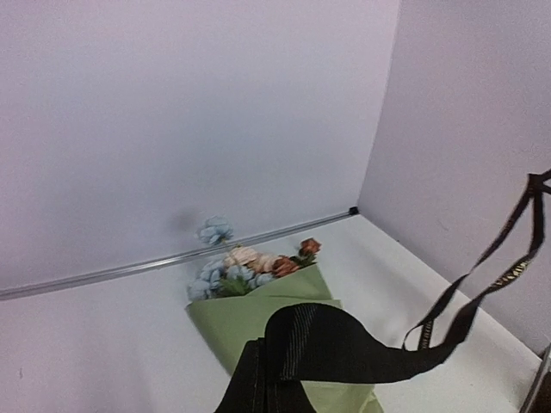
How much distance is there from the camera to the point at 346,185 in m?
0.881

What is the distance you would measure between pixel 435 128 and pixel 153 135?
0.667 m

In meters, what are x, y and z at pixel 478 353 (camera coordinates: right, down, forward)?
(0.447, 0.324, 0.454)

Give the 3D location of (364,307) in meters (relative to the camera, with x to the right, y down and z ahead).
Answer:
(0.205, 0.226, 0.571)

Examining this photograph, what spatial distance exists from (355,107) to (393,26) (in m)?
0.268

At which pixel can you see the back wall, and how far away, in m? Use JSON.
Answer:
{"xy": [172, 129], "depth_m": 0.515}

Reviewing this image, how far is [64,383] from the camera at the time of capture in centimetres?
32.8

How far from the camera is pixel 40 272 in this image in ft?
1.584

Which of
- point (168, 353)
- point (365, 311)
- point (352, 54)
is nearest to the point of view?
point (168, 353)

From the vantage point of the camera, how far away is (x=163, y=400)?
1.158ft

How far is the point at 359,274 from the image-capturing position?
26.14 inches

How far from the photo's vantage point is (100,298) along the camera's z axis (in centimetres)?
49.6

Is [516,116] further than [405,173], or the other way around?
[405,173]

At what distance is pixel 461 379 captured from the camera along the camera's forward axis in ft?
1.328

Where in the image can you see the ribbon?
(344, 348)

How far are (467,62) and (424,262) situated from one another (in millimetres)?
544

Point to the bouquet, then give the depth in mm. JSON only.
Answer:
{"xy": [228, 314], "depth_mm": 459}

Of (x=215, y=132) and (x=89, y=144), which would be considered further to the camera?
(x=215, y=132)

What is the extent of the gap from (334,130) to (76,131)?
59.9cm

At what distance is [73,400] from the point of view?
309mm
